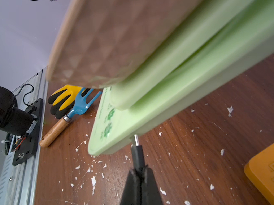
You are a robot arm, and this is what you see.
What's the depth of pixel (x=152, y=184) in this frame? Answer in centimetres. 7.9 centimetres.
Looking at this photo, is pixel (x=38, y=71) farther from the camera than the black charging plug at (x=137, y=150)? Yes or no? Yes.
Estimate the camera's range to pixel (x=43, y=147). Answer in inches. 13.9 inches.
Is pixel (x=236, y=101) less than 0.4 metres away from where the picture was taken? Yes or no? Yes.
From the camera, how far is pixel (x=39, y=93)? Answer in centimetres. 54.9 centimetres.
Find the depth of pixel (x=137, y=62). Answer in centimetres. 6.9 centimetres.
